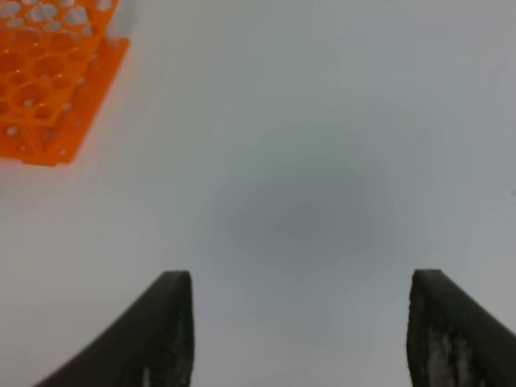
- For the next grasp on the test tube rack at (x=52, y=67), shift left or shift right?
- left
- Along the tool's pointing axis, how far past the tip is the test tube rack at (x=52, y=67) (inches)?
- 14.3 inches
